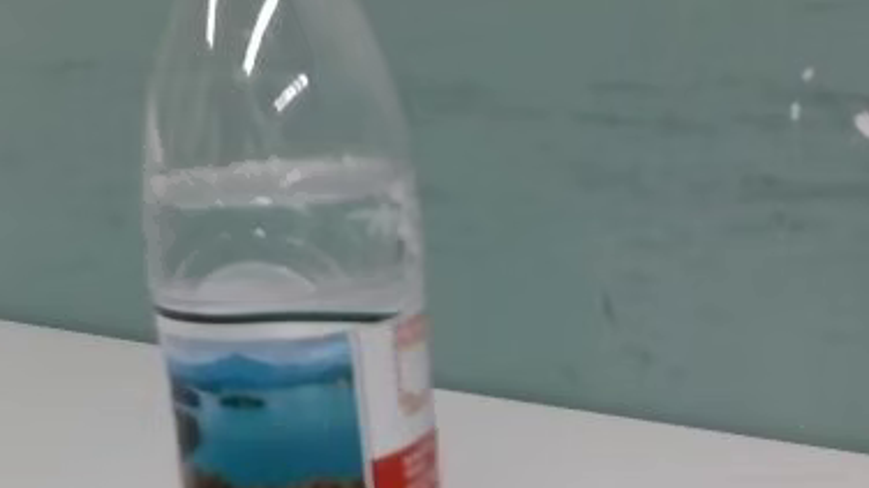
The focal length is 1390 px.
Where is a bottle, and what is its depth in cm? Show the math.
Location: (278, 181)
Opposite edges: (157, 310), (422, 286)
Apparent size = sqrt((422 - 157)^2 + (310 - 286)^2) = 266 px
Actual size: about 6.0 cm
Distance from the camera = focal length * actual size / apparent size = 1390 * 6.0 / 266 = 31.4 cm
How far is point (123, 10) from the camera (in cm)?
75.2
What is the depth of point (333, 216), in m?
0.298
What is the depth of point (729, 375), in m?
0.573
